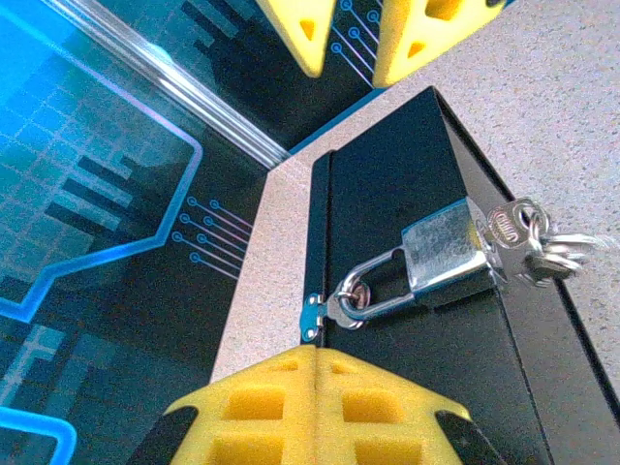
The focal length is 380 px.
- So how far away from us is the surface at (x=540, y=433) in this picture in cm?
- 9.0 cm
- How far away does the surface at (x=601, y=263) sit from the point where this was shot in cm?
- 25.5 cm
- Estimate the distance that separates the surface at (x=540, y=433) and the surface at (x=125, y=56). Give it in cm.
- 75.1 cm
- In this photo, does the surface at (x=430, y=356) lie less than 5 cm from the point the shot was taken from? True or false?
- false
- Tell me the distance from the viewpoint to the surface at (x=191, y=359). Give it in cm.
- 54.7 cm
